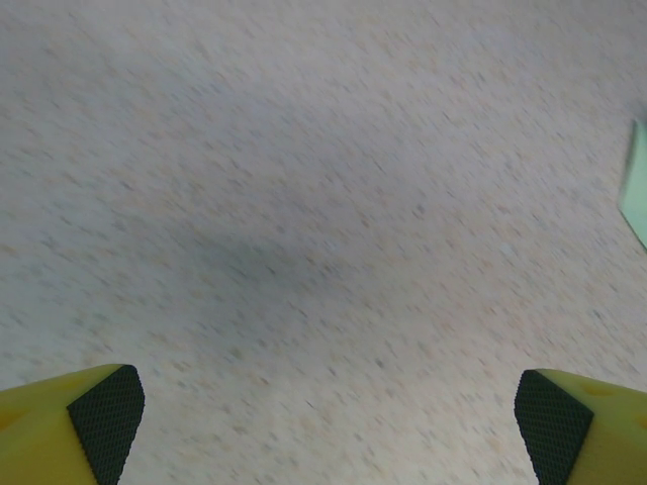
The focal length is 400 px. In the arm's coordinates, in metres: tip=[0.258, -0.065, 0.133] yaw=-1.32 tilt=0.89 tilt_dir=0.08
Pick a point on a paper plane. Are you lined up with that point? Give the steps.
Paper plane: at (637, 187)
Going straight down, the gripper lands at: (280, 396)
Gap right in the image: about 0.273 m
Gap up in the image: about 0.158 m
Image right, in the arm's axes = (cos(yaw), sin(yaw)) = (cos(-1.32), sin(-1.32)) = (0.248, -0.969)
Image up, in the arm's axes = (-sin(yaw), cos(yaw)) = (0.969, 0.248)
Move = gap right * image right + gap up * image up = 0.273 * (0.248, -0.969) + 0.158 * (0.969, 0.248) = (0.221, -0.225) m
Goal = tip + move = (0.258, -0.065) + (0.221, -0.225) = (0.479, -0.290) m
Distance to move = sqrt(0.221^2 + (-0.225)^2) = 0.315 m
Lined up (within 0.02 m)? 0.315 >= 0.02, so no
